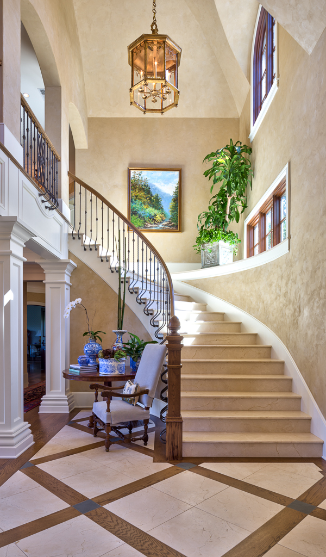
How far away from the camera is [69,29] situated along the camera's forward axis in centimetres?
647

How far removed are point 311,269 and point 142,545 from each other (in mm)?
2884

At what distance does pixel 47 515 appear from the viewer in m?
2.53

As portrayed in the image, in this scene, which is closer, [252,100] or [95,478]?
[95,478]

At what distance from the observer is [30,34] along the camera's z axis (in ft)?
15.5

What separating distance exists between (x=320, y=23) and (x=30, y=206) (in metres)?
3.33

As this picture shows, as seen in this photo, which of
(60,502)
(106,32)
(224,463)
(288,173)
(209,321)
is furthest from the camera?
(106,32)

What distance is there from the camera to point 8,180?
340 cm

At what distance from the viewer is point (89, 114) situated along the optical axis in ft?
27.5

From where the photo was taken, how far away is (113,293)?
5723 mm

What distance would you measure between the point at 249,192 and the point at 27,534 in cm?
612

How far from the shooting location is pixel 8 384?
3580mm

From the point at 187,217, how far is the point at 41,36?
4499mm

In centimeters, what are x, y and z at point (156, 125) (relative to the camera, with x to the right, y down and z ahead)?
(-14, -331, 843)

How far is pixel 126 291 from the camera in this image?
5730 millimetres

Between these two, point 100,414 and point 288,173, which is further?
point 288,173

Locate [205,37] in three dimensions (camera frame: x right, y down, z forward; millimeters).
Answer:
(873, -4918, 7934)

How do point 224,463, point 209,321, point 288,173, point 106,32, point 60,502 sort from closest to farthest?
point 60,502 → point 224,463 → point 288,173 → point 209,321 → point 106,32

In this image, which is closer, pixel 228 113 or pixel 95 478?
pixel 95 478

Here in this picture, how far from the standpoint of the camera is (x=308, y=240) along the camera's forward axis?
4.05 metres

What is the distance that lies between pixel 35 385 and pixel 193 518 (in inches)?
219

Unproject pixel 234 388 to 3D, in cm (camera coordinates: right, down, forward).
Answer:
(81, 123, 436)

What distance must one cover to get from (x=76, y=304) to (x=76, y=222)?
311 centimetres
